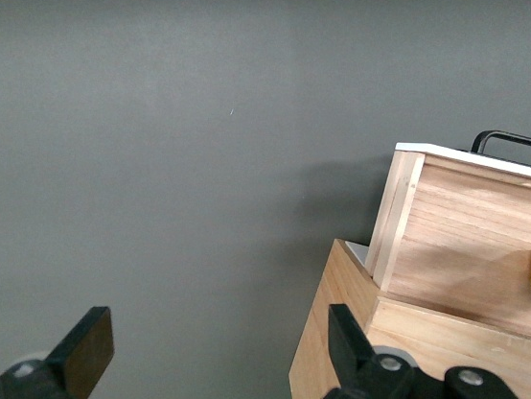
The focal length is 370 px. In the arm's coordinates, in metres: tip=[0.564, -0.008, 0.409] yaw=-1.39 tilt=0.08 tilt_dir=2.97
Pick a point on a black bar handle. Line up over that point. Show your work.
Black bar handle: at (484, 136)
Spot straight below the gripper: (245, 186)
Error right in the picture ≈ 0.273 m
Error up in the picture ≈ 0.074 m
Picture right, in the arm's axes = (cos(yaw), sin(yaw)) = (cos(-1.39), sin(-1.39)) = (0.180, -0.984)
Picture up, in the arm's axes = (-sin(yaw), cos(yaw)) = (0.984, 0.180)
Move = error right × picture right + error up × picture up = 0.273 × (0.180, -0.984) + 0.074 × (0.984, 0.180) = (0.122, -0.255) m
Target = tip + move = (0.564, -0.008) + (0.122, -0.255) = (0.686, -0.263) m
Length of the move = √(0.122² + (-0.255)²) = 0.283 m
Lined up before moving (within 0.02 m)? 0.283 ≥ 0.02, so no
